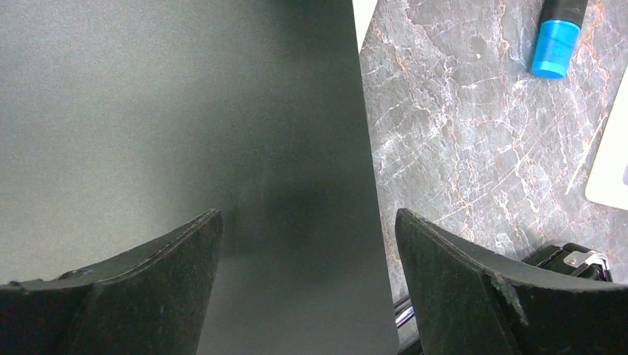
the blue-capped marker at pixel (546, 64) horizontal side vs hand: right
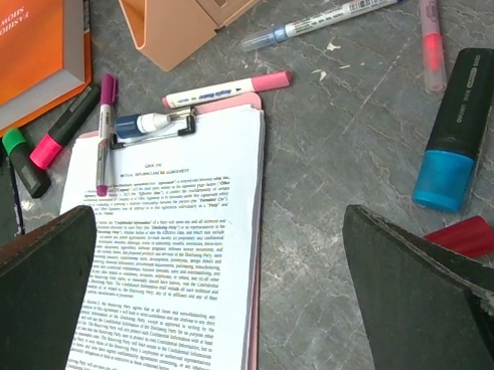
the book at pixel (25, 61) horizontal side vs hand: left
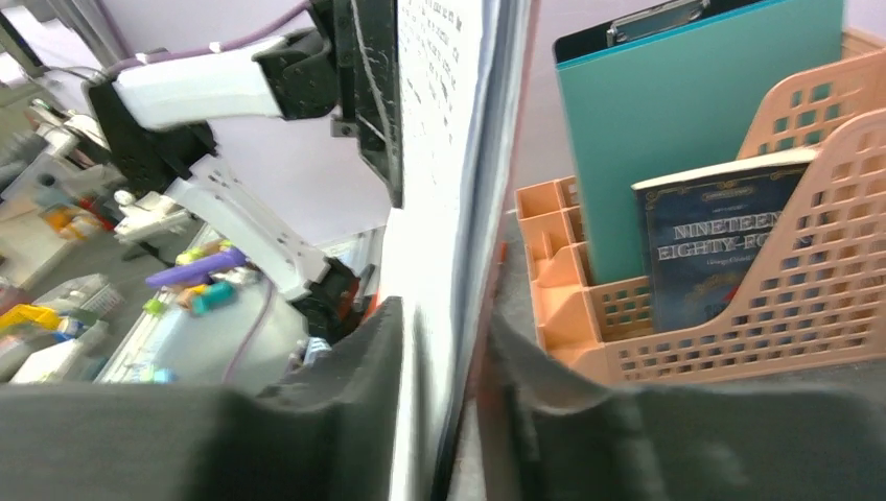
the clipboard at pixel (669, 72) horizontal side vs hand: right
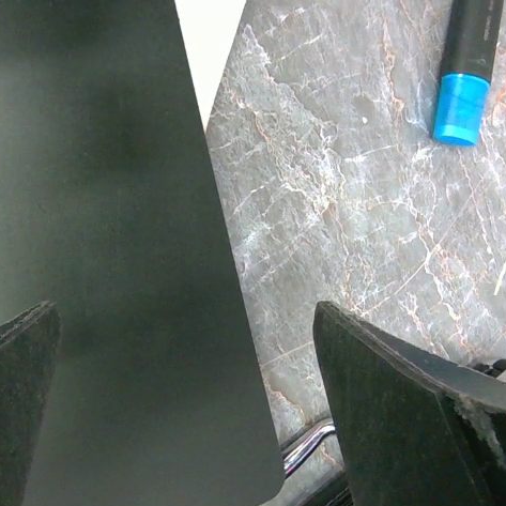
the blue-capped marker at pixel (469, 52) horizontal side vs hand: right
